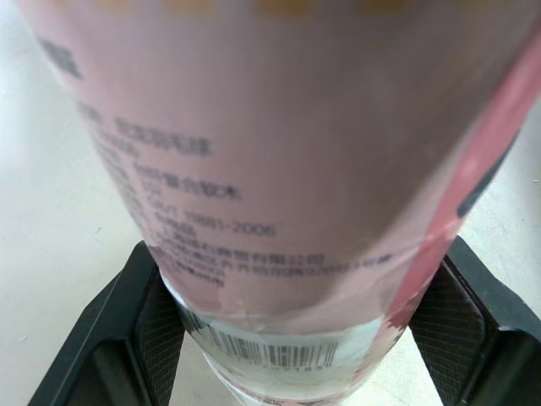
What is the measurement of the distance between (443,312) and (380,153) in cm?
4.4

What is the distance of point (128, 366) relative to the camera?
0.060m

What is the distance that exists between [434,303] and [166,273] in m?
0.055

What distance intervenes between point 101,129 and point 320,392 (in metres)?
0.067

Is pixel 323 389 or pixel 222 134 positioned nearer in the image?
pixel 222 134

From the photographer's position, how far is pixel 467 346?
61mm

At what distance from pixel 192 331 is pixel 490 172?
6.4 cm

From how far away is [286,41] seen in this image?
3.4 centimetres

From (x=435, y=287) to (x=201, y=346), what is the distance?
0.052 m

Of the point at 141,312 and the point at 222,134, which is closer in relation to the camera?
the point at 222,134

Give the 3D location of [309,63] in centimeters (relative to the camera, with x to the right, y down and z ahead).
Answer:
(0.4, -1.5, 3.5)

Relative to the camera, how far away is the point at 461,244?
0.072 m

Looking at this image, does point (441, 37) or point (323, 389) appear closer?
point (441, 37)

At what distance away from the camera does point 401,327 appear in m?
0.070

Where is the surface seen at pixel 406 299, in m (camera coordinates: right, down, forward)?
(0.025, 0.018, 0.060)

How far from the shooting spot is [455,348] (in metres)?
0.065

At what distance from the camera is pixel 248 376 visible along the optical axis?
68 mm

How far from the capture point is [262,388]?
7.0 cm

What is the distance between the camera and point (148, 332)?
0.062m

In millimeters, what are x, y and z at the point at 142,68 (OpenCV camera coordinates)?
(-15, -16, 38)
